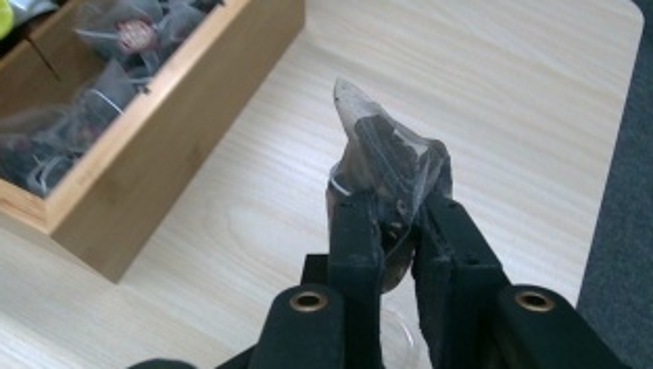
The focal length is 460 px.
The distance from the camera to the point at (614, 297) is 0.89 m.
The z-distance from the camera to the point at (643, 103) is 1.13 m.
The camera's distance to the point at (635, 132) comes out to 1.08 m.
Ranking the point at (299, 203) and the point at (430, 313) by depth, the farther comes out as the point at (299, 203).
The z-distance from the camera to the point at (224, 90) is 0.28 m.
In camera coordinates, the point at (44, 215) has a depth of 0.19 m.
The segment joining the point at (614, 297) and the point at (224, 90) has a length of 0.94 m.
